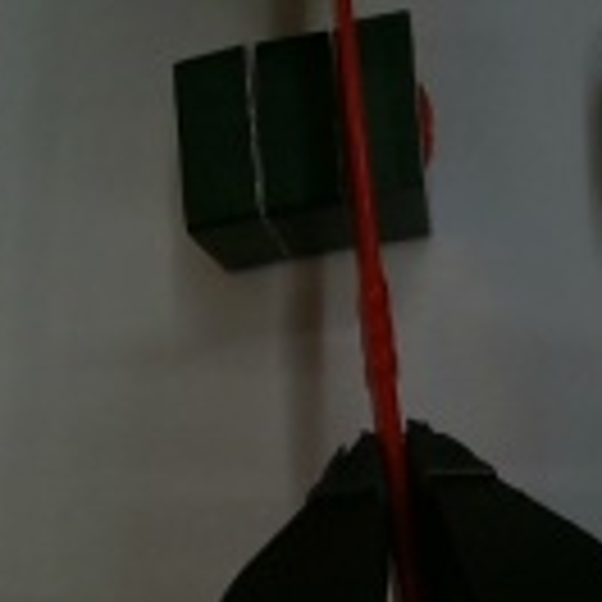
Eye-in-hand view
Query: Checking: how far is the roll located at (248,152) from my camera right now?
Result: That's 0.186 meters.
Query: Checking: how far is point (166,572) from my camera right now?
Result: That's 0.215 meters.
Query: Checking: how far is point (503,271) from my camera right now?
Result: That's 0.206 meters.
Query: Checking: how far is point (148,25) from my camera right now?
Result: That's 0.245 meters.
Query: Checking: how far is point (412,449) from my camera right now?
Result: That's 0.118 meters.
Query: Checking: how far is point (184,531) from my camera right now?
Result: That's 0.216 meters.
